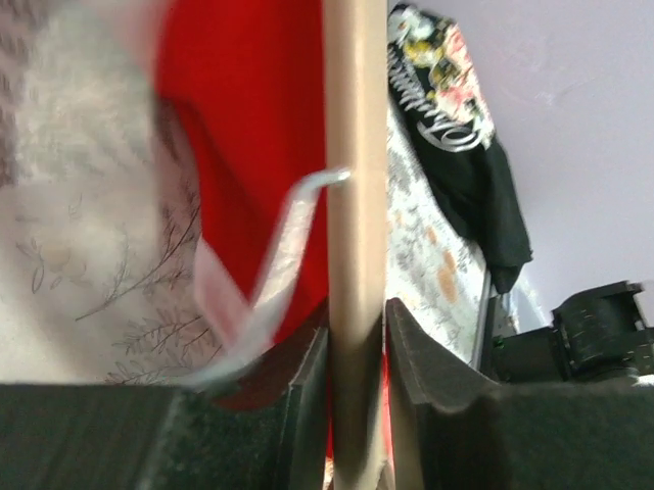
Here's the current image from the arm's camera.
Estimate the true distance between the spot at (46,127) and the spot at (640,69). 668 millimeters
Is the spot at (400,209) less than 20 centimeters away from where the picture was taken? No
